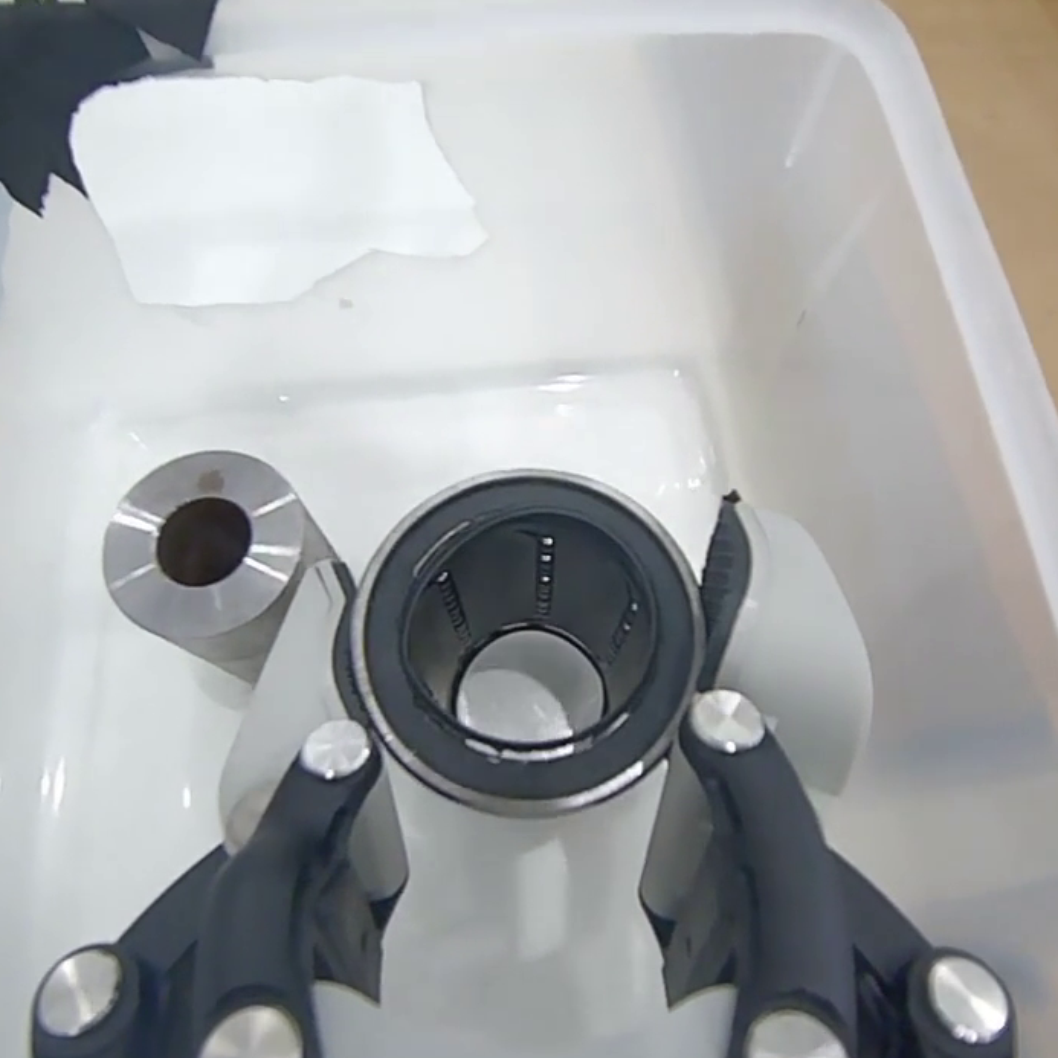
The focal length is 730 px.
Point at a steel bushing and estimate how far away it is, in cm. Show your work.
Position in the image: (200, 559)
Opposite edges: (158, 636), (263, 462)
Size in pixels = sqrt((263 - 158)^2 + (636 - 462)^2) = 203 px
Actual size ≈ 3.7 cm
Distance from the camera = focal length * actual size / size in pixels = 730 * 3.7 / 203 = 13.3 cm
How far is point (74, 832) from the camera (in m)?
0.17
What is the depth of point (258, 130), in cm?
13.1
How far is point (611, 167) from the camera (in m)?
0.15
